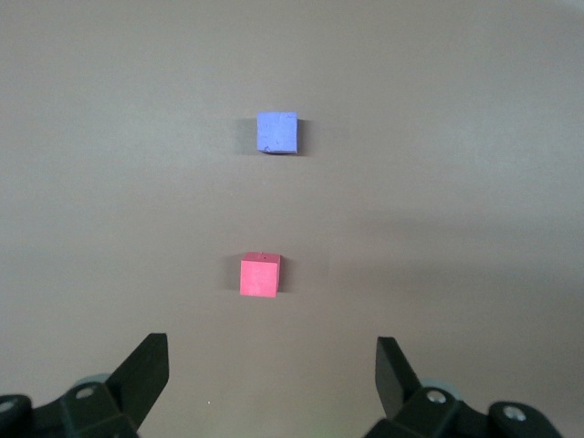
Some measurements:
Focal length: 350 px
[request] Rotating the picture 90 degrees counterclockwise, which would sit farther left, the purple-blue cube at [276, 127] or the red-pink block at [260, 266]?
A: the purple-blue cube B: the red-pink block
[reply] A
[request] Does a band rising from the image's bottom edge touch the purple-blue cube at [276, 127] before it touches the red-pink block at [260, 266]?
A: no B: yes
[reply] A
